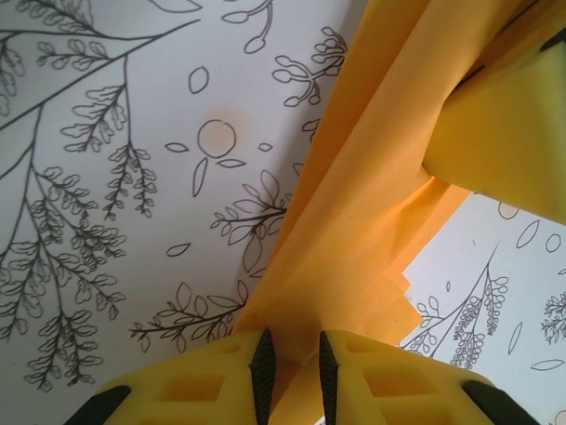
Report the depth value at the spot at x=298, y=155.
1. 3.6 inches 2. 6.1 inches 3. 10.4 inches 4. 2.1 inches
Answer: 1
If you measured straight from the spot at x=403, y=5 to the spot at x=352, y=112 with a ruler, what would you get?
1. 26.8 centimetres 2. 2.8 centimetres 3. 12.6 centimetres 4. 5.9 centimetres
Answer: 2
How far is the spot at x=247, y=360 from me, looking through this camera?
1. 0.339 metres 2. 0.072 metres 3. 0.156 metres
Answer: 2
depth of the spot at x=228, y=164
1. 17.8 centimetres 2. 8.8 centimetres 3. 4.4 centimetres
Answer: 2
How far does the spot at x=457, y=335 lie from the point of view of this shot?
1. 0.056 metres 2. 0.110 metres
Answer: 2
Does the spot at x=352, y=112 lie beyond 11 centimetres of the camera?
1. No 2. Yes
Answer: 1
